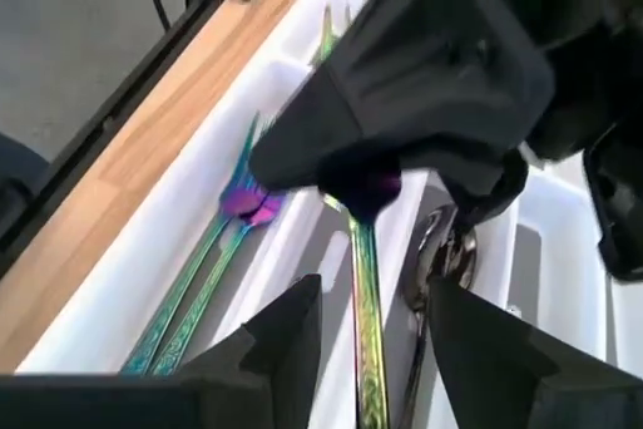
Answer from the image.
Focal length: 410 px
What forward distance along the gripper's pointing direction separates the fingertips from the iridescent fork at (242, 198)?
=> 124 mm in the pointing direction.
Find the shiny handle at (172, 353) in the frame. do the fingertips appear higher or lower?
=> In the frame, the fingertips appear higher than the shiny handle at (172, 353).
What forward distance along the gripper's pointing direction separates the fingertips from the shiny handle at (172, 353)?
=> 56 mm in the pointing direction.
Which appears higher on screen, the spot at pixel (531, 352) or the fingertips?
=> The fingertips are higher in the camera image.
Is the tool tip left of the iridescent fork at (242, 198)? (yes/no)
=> no
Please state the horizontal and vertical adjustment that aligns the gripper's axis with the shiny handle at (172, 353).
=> The in-plane displacement from the gripper axis to the shiny handle at (172, 353) amounts to 86 mm left and 63 mm down.
